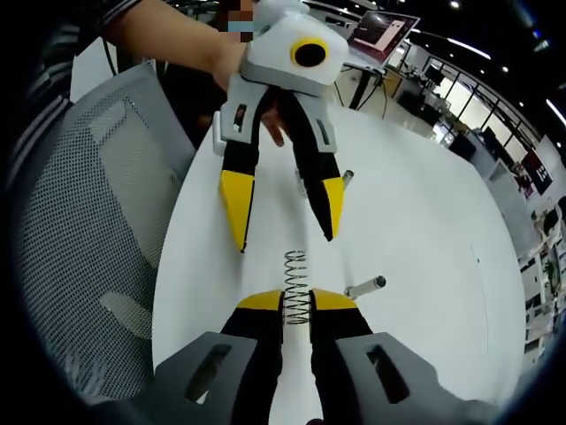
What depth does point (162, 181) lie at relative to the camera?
205mm

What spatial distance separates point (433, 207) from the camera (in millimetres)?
309

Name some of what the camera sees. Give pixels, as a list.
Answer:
- spring (296, 285)
- mesh office chair (80, 230)

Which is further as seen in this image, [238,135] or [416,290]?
[416,290]

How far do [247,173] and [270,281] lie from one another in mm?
115

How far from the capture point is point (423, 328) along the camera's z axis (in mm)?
164

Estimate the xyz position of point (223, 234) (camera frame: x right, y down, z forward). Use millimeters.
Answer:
(-75, 27, 198)

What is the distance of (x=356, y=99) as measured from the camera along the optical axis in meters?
0.684

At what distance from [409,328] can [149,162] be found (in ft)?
1.270

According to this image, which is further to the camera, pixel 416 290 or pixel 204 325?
pixel 416 290

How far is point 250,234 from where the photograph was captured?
204 mm

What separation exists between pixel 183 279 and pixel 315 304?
0.469ft

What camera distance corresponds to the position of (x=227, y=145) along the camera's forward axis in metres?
0.109

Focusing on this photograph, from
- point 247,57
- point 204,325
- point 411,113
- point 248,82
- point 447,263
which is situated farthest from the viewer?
point 411,113

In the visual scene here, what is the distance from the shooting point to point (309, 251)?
206 millimetres

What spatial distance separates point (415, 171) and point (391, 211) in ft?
0.631

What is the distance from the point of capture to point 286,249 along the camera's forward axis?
0.203 m

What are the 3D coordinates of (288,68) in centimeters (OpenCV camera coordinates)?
(-0.1, -10.2, 10.8)
